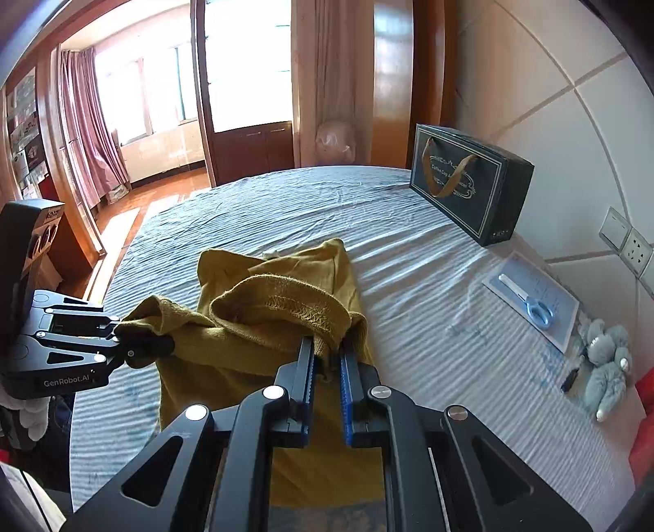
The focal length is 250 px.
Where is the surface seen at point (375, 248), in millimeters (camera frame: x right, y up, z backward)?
(84, 48, -415)

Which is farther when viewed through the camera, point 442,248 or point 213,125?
point 213,125

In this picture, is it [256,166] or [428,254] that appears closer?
[428,254]

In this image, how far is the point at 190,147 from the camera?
3.162 m

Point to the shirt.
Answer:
(278, 323)

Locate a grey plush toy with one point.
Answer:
[604,360]

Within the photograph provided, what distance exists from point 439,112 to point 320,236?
67.5 cm

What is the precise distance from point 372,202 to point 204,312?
42.3 centimetres

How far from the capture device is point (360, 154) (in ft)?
4.760

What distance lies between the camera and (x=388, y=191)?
0.593 meters

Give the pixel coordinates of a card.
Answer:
(554, 297)

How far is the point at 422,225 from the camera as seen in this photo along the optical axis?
0.471 m

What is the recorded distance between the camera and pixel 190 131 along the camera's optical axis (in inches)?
118.09

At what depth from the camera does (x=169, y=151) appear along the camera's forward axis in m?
3.066

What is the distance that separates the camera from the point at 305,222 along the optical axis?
0.482 meters

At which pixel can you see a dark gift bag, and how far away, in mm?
(469, 188), 409 mm

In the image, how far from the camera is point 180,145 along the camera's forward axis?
10.107ft

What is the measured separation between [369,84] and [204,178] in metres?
2.635

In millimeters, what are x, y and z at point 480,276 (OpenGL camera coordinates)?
(258, 1, -358)

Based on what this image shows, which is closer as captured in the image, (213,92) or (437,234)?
(437,234)

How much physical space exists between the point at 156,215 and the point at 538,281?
905 millimetres
